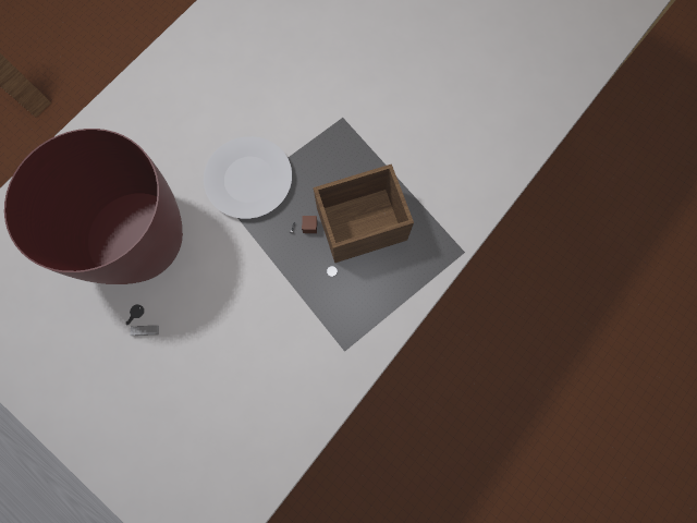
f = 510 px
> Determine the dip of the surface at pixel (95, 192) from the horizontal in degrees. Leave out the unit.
77
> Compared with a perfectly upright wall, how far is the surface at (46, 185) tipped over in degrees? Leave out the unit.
5
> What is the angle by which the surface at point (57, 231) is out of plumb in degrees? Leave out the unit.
10
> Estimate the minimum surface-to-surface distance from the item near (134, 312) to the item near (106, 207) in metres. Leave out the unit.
0.04
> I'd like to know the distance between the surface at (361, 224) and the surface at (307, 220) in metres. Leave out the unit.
0.11
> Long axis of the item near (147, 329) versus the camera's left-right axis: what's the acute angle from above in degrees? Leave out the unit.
3
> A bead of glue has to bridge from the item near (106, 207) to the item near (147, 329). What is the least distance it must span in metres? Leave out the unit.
0.08
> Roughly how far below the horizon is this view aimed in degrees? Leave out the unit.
75
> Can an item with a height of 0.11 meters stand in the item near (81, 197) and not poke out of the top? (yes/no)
Yes.
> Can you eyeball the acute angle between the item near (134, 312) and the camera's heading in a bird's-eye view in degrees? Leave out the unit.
36
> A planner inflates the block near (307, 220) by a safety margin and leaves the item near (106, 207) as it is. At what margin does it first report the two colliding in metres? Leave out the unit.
0.23
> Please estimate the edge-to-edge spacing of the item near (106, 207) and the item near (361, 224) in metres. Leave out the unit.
0.26
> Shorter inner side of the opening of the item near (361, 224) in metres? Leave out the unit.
0.11
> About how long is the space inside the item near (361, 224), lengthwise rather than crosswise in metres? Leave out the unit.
0.14
